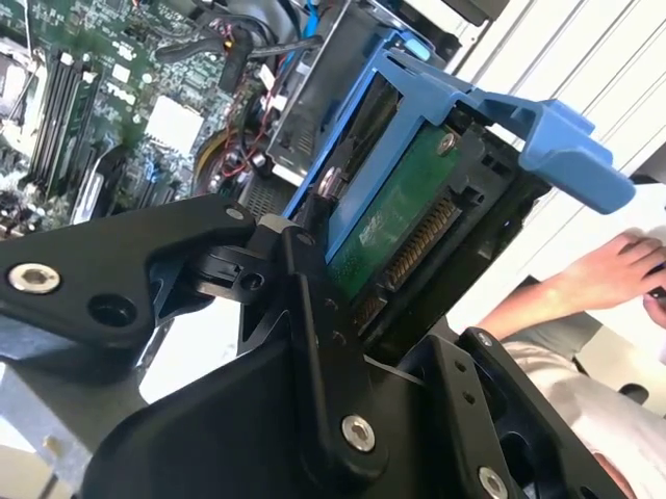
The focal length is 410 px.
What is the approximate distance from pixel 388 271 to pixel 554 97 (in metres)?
0.392

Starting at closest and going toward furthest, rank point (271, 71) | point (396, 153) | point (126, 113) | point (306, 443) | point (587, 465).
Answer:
point (306, 443), point (587, 465), point (396, 153), point (271, 71), point (126, 113)

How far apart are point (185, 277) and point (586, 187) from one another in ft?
0.299

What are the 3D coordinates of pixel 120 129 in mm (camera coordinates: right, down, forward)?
(-209, -117, 403)

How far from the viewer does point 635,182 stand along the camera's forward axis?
0.503m

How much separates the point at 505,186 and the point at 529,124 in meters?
0.015

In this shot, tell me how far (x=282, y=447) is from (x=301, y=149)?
0.282 metres

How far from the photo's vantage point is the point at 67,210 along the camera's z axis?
1.439ft

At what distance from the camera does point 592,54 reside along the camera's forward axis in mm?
384

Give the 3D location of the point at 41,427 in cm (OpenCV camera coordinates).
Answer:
(-4.5, 2.8, 6.3)

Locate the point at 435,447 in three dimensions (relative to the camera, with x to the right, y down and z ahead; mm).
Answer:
(20, 39, 81)

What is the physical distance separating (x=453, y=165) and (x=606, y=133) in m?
0.424

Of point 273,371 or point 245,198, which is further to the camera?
point 245,198

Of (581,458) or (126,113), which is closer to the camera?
(581,458)

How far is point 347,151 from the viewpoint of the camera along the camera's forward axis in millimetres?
174

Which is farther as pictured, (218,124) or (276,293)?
(218,124)

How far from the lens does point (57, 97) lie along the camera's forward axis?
377 mm

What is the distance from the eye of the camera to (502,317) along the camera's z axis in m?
0.653

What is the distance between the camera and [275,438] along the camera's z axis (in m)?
0.067

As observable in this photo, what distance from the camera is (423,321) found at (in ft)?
0.361

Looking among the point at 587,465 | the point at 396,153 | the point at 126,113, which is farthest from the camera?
the point at 126,113

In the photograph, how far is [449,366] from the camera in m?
0.096

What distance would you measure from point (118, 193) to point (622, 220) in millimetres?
655
